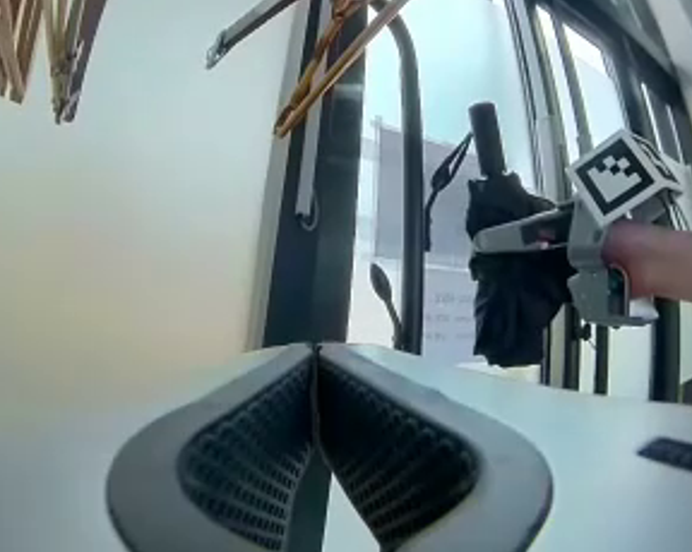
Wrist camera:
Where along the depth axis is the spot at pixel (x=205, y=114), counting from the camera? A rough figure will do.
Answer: 61 centimetres
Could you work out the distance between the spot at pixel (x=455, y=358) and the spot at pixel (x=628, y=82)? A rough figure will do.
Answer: 166 centimetres
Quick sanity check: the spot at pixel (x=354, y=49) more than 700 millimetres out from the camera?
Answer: No
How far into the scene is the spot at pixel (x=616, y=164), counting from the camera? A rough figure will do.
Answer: 26 centimetres
